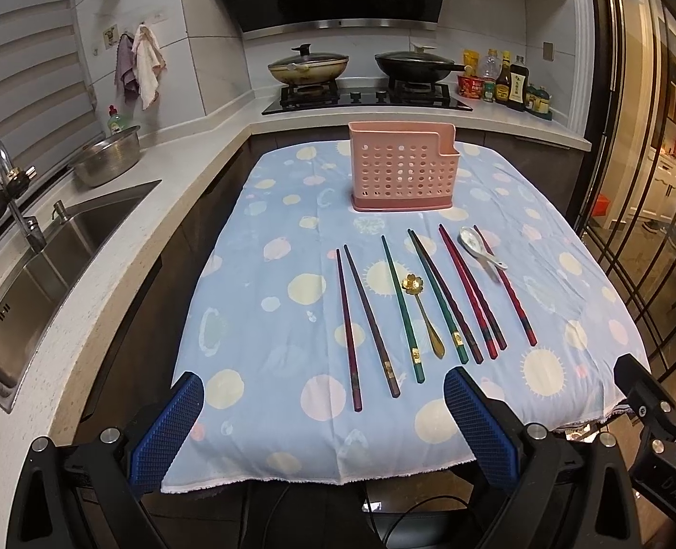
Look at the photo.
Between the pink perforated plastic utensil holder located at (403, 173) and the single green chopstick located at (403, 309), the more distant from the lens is the pink perforated plastic utensil holder.
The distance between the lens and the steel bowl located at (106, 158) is 62 cm.
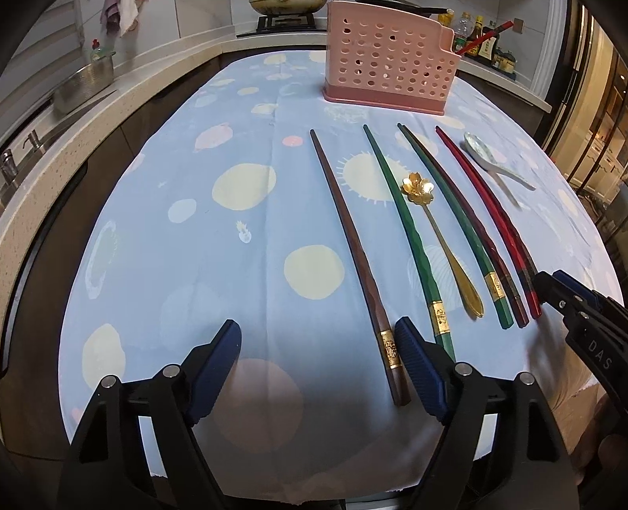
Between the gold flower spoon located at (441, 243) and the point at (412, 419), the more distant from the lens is the gold flower spoon located at (441, 243).
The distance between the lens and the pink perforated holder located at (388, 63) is 22 cm.
